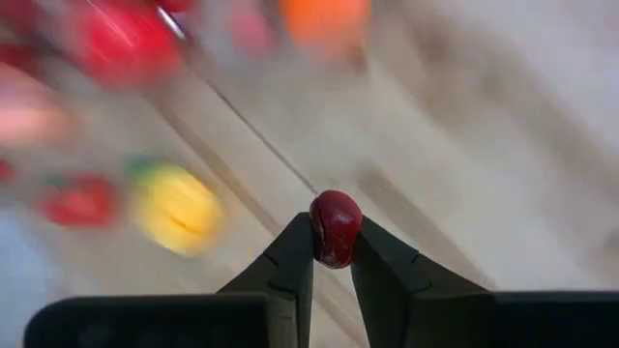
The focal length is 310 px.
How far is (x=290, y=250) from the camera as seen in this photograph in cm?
7.6

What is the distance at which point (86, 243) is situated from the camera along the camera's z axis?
26.7 centimetres

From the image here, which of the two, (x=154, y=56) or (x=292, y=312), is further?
(x=154, y=56)

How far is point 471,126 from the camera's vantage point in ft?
0.65

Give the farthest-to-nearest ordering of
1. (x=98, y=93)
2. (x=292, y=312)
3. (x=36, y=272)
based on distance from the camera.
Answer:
(x=36, y=272) > (x=98, y=93) > (x=292, y=312)

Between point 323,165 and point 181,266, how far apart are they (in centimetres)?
14.1

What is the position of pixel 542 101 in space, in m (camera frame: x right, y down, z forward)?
(0.140, -0.043, 0.187)

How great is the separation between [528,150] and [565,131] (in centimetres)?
2.2

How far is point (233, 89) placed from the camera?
22.7cm

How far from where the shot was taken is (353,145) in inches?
8.40

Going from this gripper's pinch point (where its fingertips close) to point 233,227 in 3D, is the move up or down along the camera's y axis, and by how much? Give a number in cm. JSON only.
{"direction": "down", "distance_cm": 2.3}

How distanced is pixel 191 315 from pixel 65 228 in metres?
0.31

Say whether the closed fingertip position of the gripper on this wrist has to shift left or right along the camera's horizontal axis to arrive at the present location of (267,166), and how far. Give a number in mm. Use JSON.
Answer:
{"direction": "left", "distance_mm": 40}

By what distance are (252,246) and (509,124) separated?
190mm

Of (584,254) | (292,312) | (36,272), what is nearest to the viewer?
(292,312)

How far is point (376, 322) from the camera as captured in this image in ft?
0.26

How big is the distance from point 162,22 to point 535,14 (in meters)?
0.23

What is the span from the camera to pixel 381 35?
203 mm

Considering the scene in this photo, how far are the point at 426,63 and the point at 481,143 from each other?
61 mm

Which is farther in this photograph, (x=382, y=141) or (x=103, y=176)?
(x=103, y=176)

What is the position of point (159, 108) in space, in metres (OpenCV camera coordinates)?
(-0.115, -0.049, 0.242)

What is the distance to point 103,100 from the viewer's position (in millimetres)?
251

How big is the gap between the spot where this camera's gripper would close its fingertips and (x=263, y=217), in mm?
131

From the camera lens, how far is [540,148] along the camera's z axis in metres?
0.19

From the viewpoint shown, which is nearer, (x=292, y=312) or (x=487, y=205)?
(x=292, y=312)

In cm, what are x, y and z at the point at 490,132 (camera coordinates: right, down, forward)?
(11.3, -2.5, 19.5)

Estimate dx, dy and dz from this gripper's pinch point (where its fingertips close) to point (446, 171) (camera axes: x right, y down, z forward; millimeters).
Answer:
(78, -19, 93)
